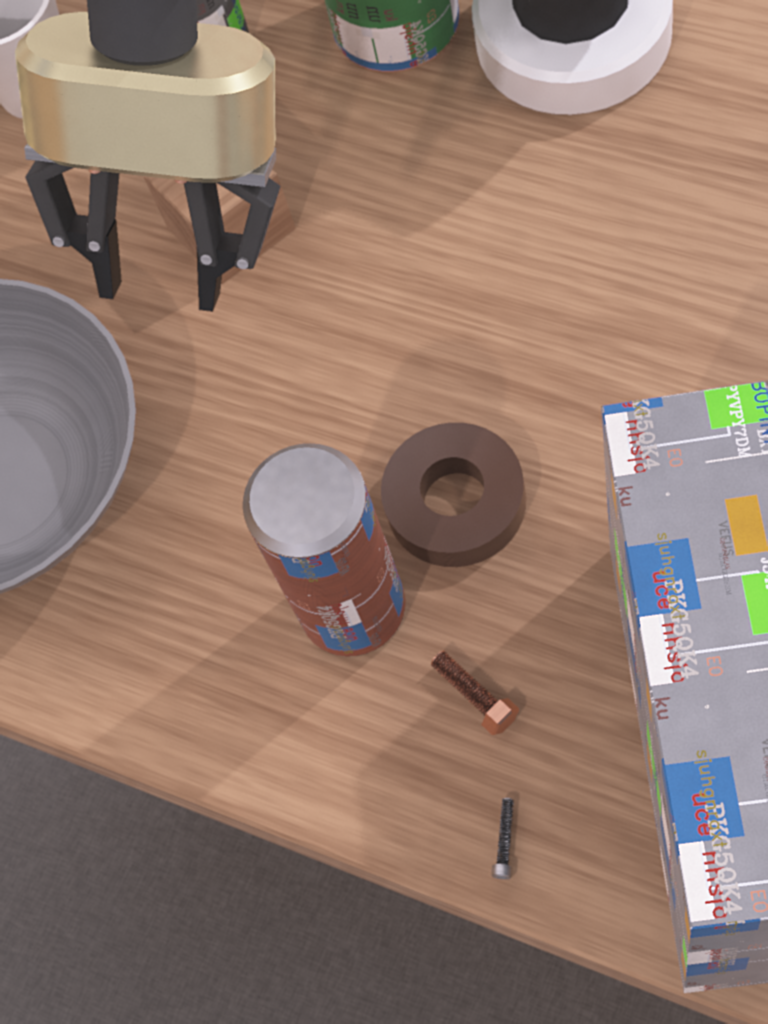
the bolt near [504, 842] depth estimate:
75.9cm.
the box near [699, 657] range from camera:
63.0cm.
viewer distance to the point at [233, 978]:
162.1cm.
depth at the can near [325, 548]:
69.5cm.
